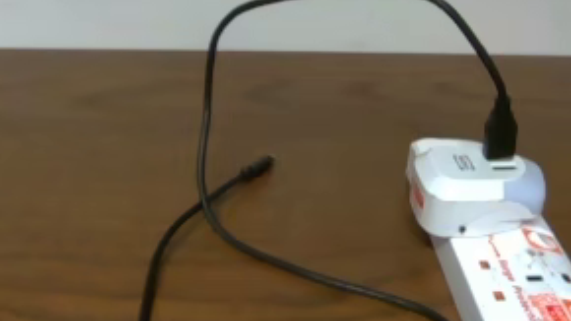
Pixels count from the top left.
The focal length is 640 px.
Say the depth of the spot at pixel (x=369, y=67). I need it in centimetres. Close to 57.9 centimetres.
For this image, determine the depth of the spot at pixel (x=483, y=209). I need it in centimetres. It's 33.4 centimetres away.
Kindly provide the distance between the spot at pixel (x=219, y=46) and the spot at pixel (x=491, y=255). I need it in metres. Close to 0.363 metres.
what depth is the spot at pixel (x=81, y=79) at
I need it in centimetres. 55.2 centimetres.
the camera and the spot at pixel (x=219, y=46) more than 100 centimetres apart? No
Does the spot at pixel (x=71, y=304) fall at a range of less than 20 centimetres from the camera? No
